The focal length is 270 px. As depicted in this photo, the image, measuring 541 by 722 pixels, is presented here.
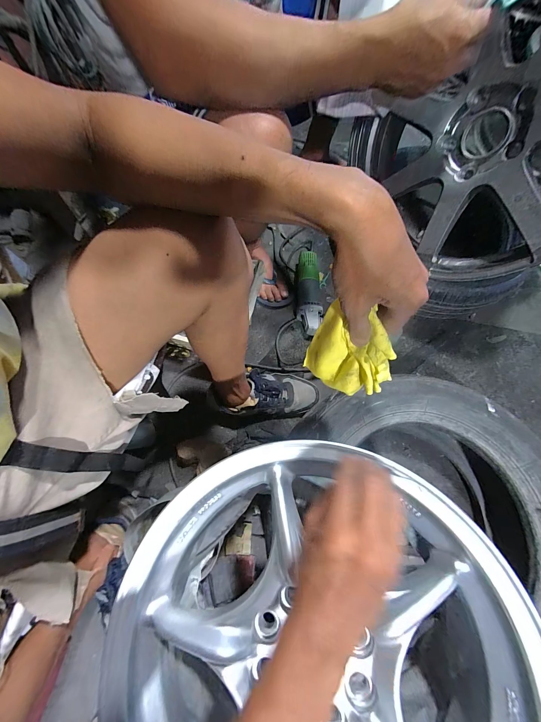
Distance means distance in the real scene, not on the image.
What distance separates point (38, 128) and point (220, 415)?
56.6 cm

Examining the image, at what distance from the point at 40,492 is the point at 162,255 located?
11.87 inches

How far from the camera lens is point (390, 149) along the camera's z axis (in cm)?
75.8

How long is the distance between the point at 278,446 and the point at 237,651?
195 mm

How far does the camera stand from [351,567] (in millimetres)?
202

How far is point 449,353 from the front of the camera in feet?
2.365

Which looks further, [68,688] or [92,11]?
[68,688]

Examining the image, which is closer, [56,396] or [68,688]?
[56,396]

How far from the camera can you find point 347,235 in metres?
0.181

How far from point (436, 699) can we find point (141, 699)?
33.8 cm

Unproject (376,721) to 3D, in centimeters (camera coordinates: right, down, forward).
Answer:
(9.6, 32.7, 24.2)

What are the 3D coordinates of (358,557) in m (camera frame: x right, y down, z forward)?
(0.067, 0.148, 0.201)

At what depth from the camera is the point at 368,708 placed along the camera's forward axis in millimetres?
249

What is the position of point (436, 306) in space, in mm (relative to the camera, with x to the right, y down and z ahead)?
(419, -137, 671)

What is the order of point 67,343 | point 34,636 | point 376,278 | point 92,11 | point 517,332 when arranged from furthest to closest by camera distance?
1. point 517,332
2. point 92,11
3. point 34,636
4. point 67,343
5. point 376,278

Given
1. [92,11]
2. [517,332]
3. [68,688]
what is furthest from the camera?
[517,332]

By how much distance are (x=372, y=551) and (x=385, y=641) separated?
13.3cm

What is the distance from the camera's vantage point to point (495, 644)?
252 millimetres

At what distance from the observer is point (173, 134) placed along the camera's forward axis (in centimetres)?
19.6

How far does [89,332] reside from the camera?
0.281 m

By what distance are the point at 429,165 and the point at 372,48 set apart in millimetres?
348

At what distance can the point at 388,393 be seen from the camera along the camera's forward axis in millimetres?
501

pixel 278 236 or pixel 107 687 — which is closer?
pixel 107 687
